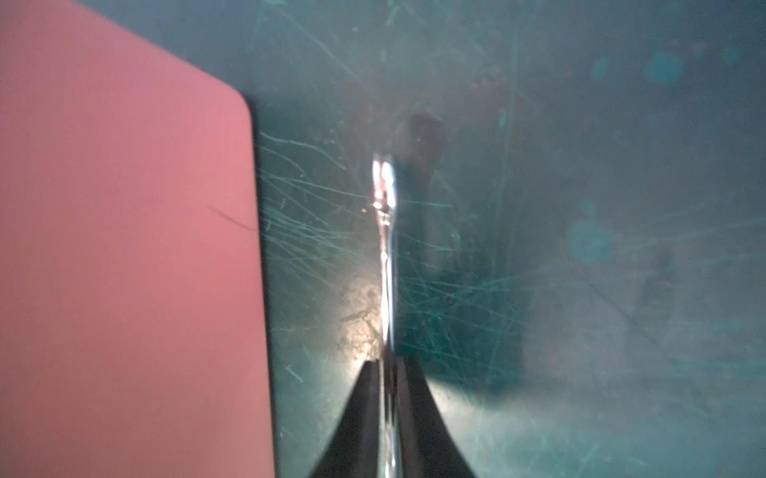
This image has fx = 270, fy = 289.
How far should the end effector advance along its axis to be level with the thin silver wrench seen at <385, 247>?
0.019 metres
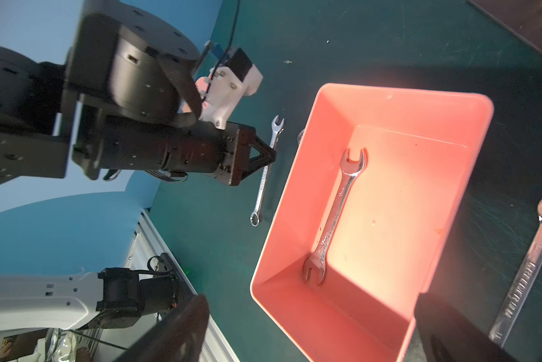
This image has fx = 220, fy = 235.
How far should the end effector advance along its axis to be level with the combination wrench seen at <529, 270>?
0.075 metres
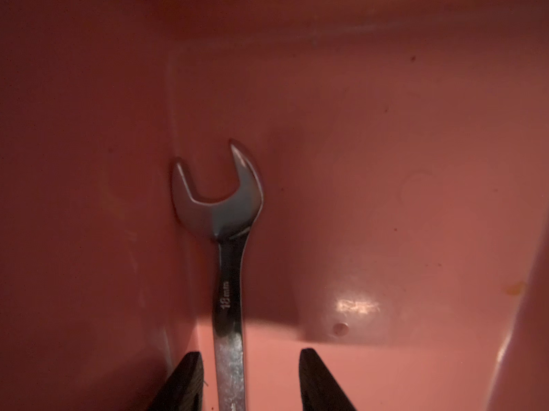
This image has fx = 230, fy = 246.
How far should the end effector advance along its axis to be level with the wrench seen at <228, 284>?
0.016 metres
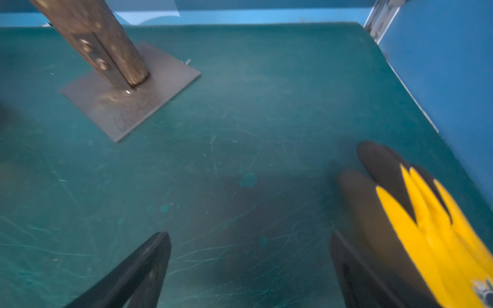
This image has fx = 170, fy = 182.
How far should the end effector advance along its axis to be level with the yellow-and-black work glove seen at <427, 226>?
0.030 metres
